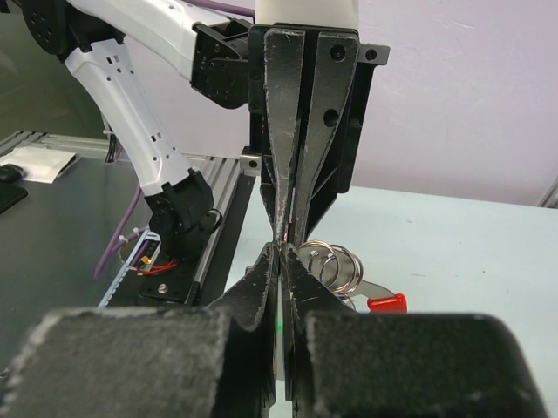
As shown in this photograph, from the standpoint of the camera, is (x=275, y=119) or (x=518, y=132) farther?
(x=518, y=132)

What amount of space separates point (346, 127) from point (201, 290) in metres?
0.406

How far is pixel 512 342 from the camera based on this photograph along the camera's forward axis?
0.033m

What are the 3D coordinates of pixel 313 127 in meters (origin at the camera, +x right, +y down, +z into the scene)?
(0.016, -0.044, 0.181)

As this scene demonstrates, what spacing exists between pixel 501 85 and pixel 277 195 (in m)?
0.664

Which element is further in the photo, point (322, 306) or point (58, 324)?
point (322, 306)

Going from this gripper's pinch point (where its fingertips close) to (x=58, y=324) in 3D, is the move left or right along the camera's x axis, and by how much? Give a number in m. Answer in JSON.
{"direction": "left", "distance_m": 0.021}

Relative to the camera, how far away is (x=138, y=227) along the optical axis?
61.2cm

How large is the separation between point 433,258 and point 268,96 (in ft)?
1.719

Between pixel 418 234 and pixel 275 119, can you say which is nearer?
pixel 275 119

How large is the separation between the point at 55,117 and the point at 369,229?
0.863 m

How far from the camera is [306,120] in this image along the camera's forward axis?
18.5 centimetres

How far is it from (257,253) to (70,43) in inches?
15.26

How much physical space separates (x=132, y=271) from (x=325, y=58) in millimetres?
472

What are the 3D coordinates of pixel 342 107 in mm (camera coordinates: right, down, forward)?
(32, -55, 181)

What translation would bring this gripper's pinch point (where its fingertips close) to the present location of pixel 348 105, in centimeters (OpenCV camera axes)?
(3.8, -7.6, 4.1)

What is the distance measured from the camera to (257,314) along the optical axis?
0.072 meters

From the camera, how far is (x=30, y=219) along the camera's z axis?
611 mm

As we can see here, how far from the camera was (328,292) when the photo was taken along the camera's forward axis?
92 millimetres

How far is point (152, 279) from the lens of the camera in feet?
1.703

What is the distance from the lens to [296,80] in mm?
179

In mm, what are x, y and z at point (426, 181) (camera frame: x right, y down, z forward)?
(334, -68, 789)

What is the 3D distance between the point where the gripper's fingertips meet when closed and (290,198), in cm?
3.9

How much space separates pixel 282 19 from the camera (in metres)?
0.181

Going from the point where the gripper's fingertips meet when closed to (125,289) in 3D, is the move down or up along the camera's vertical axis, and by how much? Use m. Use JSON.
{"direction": "down", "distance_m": 0.101}

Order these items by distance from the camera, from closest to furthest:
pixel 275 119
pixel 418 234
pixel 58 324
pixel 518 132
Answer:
pixel 58 324 → pixel 275 119 → pixel 418 234 → pixel 518 132

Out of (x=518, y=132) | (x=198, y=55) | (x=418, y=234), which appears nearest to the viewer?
(x=198, y=55)
